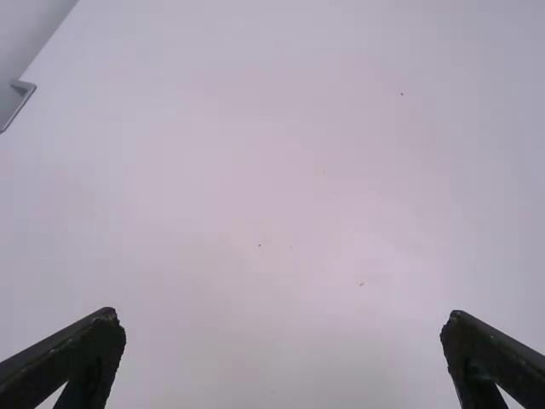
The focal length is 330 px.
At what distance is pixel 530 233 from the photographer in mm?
216

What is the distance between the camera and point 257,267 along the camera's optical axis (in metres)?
0.236

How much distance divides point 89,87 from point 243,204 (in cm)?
21.7

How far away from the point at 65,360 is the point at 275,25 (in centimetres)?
33.1

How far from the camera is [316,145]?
0.872ft

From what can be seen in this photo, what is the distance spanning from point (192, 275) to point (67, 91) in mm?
246

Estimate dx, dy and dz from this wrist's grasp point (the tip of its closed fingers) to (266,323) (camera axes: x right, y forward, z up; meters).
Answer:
(-0.010, 0.126, -0.043)

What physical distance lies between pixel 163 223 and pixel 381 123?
189 millimetres

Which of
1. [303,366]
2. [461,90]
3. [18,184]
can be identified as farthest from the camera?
[18,184]

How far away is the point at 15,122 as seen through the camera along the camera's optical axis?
332 millimetres

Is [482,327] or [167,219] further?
[167,219]

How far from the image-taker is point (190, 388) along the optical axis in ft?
0.699

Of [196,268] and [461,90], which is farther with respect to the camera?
[461,90]

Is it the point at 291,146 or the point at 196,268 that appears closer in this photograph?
the point at 196,268

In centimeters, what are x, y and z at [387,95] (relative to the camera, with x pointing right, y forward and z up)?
(8.9, 27.4, 9.3)

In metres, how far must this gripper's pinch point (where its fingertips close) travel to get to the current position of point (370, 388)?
0.138

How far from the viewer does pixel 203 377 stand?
21.4 cm

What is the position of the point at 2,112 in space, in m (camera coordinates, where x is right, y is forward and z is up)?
(-0.291, 0.345, 0.100)

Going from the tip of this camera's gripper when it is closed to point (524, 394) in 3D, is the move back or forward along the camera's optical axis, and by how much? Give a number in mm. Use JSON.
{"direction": "back", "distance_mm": 30}

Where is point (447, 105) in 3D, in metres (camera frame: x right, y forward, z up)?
(0.133, 0.262, 0.081)

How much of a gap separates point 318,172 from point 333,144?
0.089 ft

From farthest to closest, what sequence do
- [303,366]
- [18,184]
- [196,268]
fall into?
[18,184], [196,268], [303,366]

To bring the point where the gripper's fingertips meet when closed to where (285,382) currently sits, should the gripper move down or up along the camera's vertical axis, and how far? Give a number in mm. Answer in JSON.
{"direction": "down", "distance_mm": 74}

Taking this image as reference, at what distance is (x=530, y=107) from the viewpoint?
0.250m

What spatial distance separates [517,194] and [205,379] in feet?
0.801

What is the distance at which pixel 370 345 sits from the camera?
207 millimetres

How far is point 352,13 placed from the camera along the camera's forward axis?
1.030 feet
